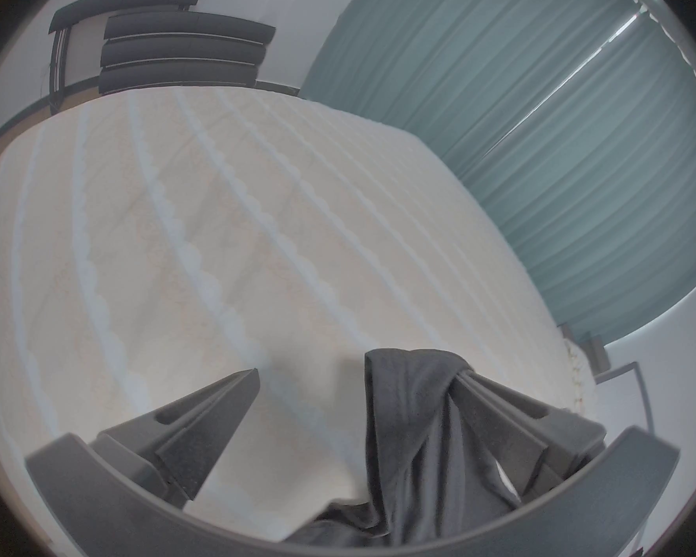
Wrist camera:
**Question:** What's the distance from my viewpoint to pixel <313, 218>?
1) 21.0 centimeters
2) 39.3 centimeters
**Answer:** 1)

**Question:** What's the distance from my viewpoint to pixel <415, 160>?
1) 17.6 centimeters
2) 58.2 centimeters
3) 105.9 centimeters
4) 32.0 centimeters
**Answer:** 2)

**Question:** What's the distance from my viewpoint to pixel <238, 444>?
1) 19.6 centimeters
2) 4.3 centimeters
3) 9.2 centimeters
**Answer:** 3)

